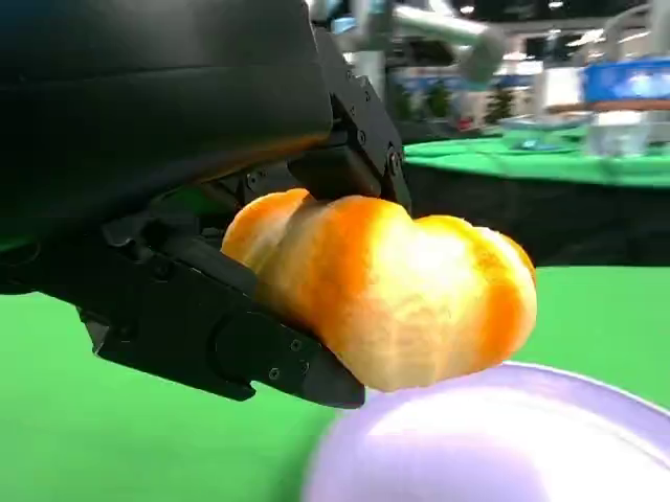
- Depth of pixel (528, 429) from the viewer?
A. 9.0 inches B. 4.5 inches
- A
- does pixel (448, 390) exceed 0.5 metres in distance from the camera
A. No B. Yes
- A
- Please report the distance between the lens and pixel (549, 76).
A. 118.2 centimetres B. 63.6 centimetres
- A
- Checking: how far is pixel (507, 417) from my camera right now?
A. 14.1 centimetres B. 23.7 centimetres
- B
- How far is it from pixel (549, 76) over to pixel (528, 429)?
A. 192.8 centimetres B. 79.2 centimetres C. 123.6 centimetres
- C
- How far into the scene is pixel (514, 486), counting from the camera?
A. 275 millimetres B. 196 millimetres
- B
